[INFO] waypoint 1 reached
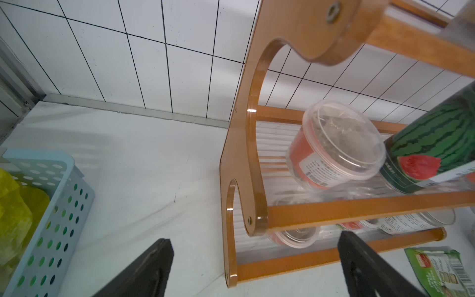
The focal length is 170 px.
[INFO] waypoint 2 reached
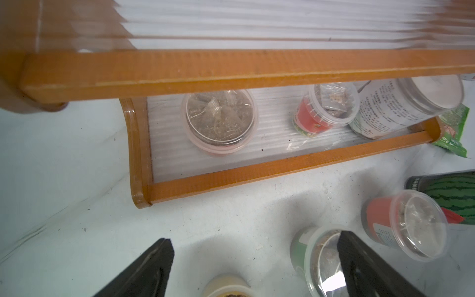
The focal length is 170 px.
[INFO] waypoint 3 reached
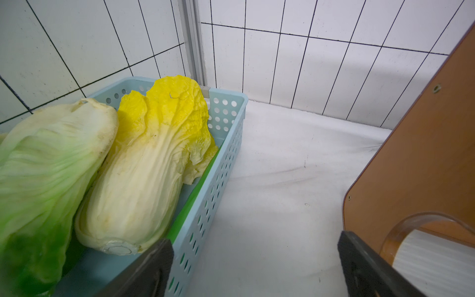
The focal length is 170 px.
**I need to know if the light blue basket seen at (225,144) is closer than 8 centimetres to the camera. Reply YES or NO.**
NO.

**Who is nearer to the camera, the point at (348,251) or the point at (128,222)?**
The point at (348,251).

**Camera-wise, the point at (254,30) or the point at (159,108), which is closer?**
The point at (159,108).

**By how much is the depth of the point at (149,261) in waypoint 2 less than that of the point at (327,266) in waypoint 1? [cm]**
22.2 centimetres.

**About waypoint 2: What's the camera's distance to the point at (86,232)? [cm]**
18.3 centimetres.

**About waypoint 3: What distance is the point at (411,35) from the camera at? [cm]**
28.2 centimetres.

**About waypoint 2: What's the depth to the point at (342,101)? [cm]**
20.6 centimetres.

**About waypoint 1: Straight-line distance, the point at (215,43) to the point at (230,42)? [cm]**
2.5 centimetres.

